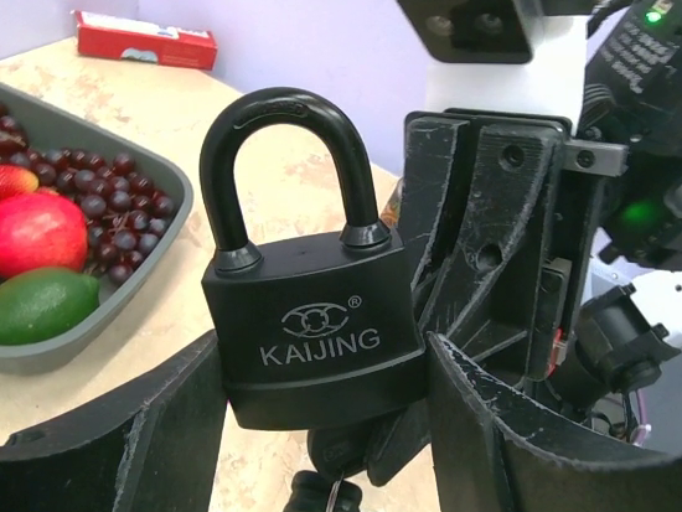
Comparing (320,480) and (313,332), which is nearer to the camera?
(313,332)

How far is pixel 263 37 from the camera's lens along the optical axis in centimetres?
73.7

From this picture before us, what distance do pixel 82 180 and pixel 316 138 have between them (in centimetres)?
35.7

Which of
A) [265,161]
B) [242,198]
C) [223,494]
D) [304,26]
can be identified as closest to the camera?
[223,494]

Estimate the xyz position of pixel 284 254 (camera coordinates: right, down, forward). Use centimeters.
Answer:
(-1.5, 0.0, 13.0)

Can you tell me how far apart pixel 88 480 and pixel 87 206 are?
0.42 meters

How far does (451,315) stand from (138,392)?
0.10 m

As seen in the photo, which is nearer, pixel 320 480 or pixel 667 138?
pixel 320 480

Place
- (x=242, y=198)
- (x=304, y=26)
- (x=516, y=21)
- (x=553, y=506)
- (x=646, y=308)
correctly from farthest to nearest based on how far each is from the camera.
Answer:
(x=304, y=26) → (x=242, y=198) → (x=646, y=308) → (x=516, y=21) → (x=553, y=506)

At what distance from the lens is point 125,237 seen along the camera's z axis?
0.43 metres

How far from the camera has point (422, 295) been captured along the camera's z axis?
0.17 meters

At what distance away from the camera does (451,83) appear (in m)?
0.18

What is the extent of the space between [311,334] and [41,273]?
31.9 cm

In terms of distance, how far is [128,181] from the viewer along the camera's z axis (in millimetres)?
471

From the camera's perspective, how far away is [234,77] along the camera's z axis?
2.598ft

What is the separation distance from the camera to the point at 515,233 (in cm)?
15.2

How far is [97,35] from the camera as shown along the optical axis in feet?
2.15

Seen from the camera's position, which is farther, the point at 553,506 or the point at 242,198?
the point at 242,198

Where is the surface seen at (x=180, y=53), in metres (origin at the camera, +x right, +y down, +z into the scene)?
(-0.235, -0.296, 0.717)

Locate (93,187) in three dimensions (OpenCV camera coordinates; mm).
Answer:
(-226, -62, 448)

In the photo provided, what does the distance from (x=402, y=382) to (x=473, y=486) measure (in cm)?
4.4

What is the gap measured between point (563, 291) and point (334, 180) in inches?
20.39

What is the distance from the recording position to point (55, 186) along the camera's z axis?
1.559 ft
